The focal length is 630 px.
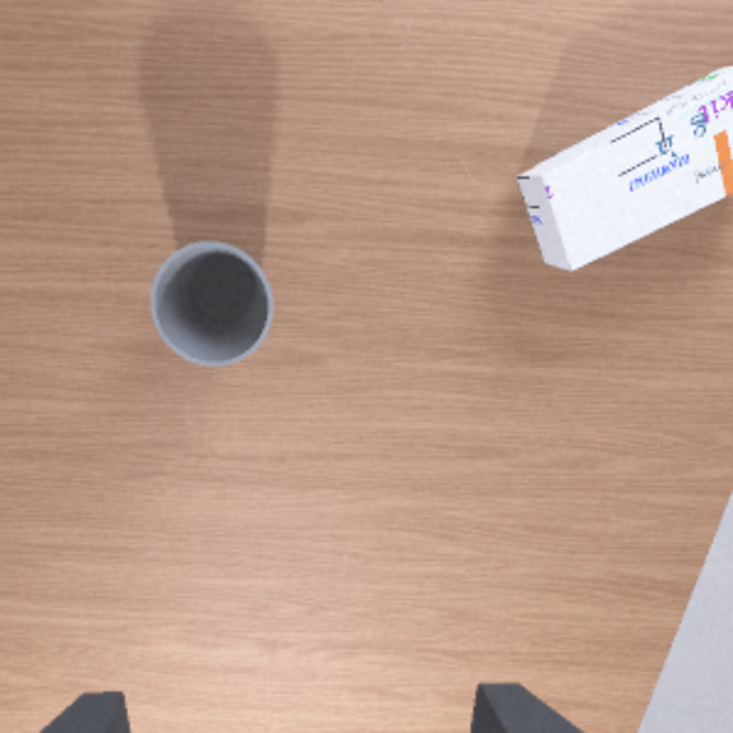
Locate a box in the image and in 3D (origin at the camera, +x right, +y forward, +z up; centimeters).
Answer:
(655, 165), at (16.3, 41.7, 11.1)

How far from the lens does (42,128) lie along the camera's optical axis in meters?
0.408

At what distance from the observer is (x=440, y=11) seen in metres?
0.423

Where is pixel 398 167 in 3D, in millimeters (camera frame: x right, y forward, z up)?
(17, 442, 124)

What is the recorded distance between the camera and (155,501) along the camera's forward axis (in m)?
0.483

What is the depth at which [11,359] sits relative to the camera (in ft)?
1.444

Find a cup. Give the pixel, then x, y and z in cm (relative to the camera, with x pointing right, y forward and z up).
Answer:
(212, 302), at (-11.0, 44.5, 4.2)

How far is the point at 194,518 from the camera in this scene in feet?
1.611

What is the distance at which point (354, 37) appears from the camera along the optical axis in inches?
16.54

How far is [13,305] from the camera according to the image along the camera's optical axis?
43.1 cm

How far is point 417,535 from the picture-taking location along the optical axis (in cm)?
51.8

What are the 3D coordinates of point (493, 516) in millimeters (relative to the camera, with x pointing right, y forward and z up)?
(102, 521, -125)
